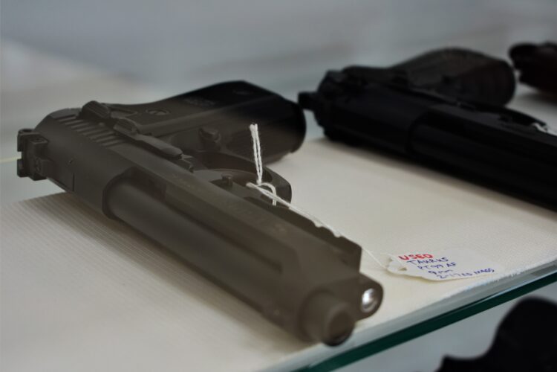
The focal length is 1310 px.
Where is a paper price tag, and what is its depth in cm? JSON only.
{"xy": [443, 264], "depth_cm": 58.6}
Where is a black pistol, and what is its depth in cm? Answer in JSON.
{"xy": [211, 197], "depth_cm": 55.0}
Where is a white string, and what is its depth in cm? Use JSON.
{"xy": [272, 188], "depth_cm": 58.9}
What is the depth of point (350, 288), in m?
0.500
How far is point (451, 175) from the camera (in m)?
0.713
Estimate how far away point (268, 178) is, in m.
0.605
